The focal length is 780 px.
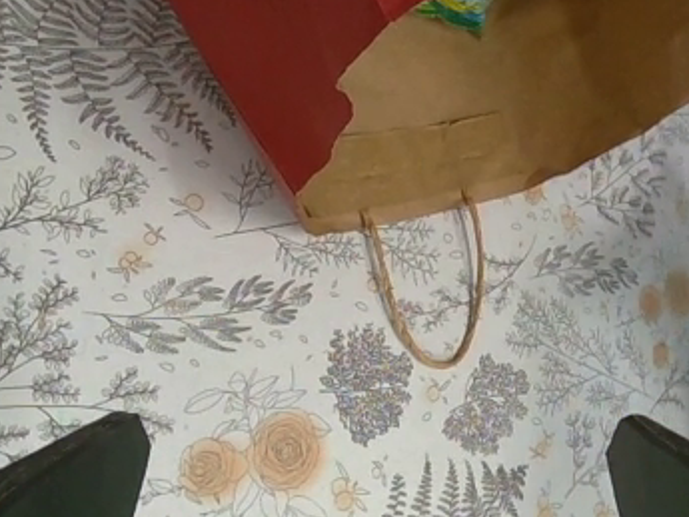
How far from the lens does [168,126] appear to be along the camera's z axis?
14.42 inches

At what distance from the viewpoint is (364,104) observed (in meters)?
0.431

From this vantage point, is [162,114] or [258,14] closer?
[258,14]

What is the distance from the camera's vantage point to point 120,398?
1.106 feet

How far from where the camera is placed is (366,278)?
1.373 ft

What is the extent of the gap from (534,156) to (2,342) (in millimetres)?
308

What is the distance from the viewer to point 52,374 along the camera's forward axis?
0.323 metres

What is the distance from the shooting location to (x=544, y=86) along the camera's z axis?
470mm

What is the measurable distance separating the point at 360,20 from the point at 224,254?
17.8 centimetres

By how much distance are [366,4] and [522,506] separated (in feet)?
1.146

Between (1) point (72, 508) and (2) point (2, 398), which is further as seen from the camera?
(2) point (2, 398)

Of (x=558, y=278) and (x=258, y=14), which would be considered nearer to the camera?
(x=258, y=14)

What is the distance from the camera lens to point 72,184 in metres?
0.338

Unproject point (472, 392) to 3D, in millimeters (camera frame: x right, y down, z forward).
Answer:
(76, 79, 451)

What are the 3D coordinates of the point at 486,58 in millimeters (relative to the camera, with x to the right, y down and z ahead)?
(87, -120, 479)

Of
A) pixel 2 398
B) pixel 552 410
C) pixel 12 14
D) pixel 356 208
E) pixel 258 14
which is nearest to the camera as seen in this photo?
pixel 258 14

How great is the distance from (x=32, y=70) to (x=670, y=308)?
46.1 centimetres

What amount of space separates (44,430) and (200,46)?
0.166 meters

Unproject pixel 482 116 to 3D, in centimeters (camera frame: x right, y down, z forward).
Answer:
(8.3, -8.4, 46.7)

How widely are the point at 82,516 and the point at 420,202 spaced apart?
0.340 m

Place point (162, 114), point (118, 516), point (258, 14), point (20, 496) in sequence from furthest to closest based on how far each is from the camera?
point (162, 114), point (258, 14), point (118, 516), point (20, 496)

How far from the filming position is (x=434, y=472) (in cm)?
42.9

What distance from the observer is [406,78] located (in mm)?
448
